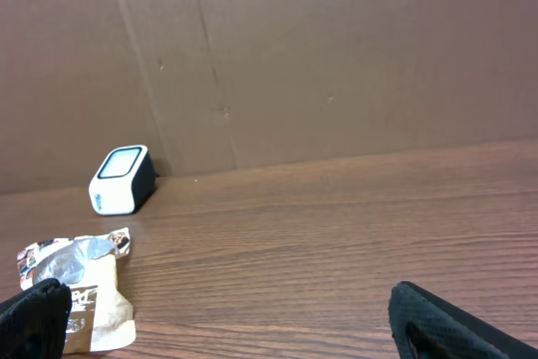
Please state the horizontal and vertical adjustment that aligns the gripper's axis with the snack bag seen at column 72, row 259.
8 inches left / 7 inches down

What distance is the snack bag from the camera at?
16 inches

